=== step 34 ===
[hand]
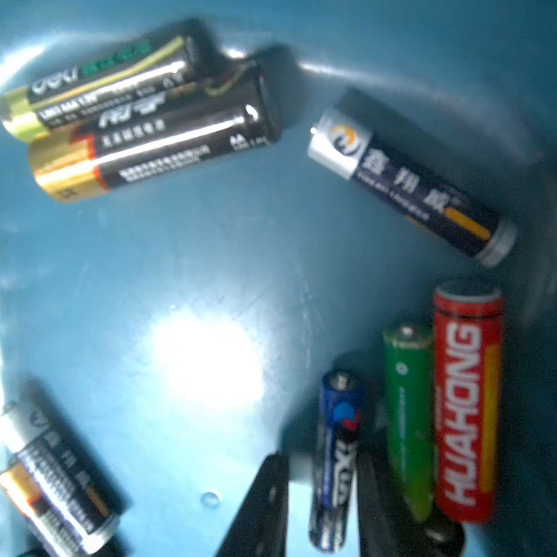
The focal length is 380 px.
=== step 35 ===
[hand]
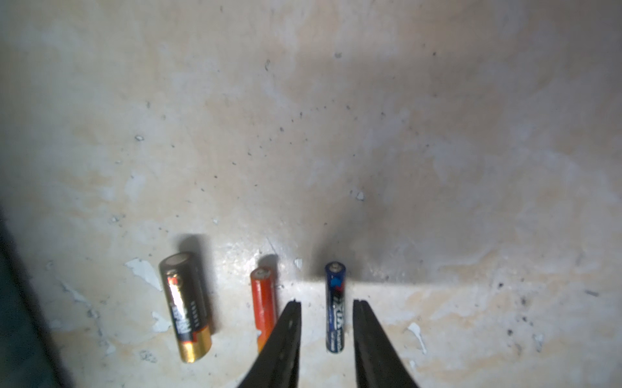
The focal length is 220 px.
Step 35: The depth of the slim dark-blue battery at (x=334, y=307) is 4.0 inches.
